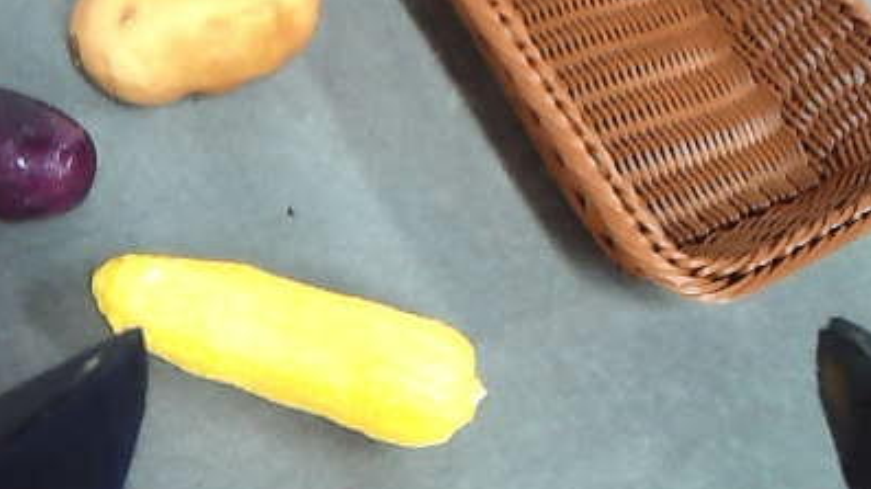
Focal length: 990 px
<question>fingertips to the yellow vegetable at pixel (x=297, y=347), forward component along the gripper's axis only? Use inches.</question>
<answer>Looks like 6.5 in.</answer>
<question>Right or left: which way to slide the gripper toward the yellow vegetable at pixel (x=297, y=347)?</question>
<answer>Confirmed: left.</answer>
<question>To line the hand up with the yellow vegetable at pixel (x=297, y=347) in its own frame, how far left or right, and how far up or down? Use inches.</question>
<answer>Move the gripper 2.4 in left and 3.9 in down.</answer>
